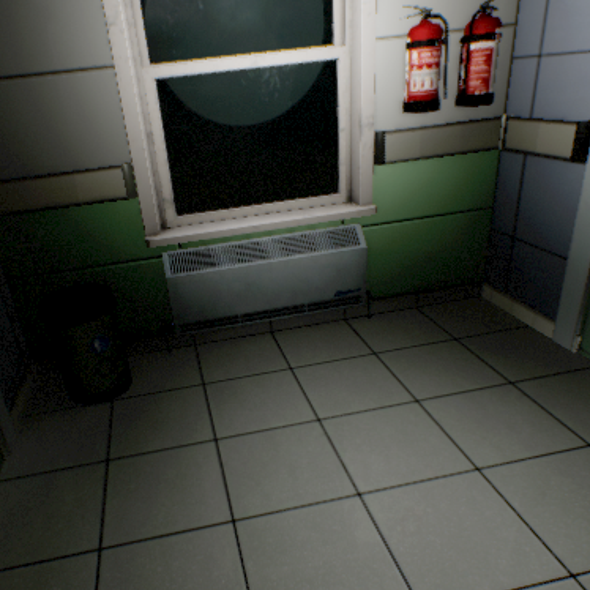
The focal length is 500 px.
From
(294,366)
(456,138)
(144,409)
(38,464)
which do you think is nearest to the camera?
(38,464)

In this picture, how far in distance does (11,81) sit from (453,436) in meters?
2.67

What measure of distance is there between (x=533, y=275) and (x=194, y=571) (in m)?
2.51

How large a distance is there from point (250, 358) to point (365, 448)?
1.00 meters

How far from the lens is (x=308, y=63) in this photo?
9.52 ft

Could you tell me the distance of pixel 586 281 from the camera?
275cm

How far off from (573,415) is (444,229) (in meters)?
1.41

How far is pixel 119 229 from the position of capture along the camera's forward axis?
280cm

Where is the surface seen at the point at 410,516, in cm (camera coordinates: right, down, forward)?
(42, 82, 186)

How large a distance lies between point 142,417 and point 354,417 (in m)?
1.06

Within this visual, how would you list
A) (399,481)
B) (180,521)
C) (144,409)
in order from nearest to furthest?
(180,521)
(399,481)
(144,409)

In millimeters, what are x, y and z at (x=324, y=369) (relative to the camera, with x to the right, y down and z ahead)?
(151, 429, 2827)

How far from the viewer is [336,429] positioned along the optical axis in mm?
2334

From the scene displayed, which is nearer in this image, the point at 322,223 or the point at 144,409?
the point at 144,409

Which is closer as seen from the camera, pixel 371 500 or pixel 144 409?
pixel 371 500

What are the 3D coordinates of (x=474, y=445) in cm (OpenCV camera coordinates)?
(75, 65, 221)

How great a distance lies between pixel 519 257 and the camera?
3.24m

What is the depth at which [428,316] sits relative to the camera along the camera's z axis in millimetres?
3390

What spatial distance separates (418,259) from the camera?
3409 millimetres

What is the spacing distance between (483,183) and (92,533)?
115 inches

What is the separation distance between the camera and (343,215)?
304 cm

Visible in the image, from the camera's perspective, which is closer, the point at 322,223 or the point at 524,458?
the point at 524,458

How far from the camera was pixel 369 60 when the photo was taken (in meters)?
2.85
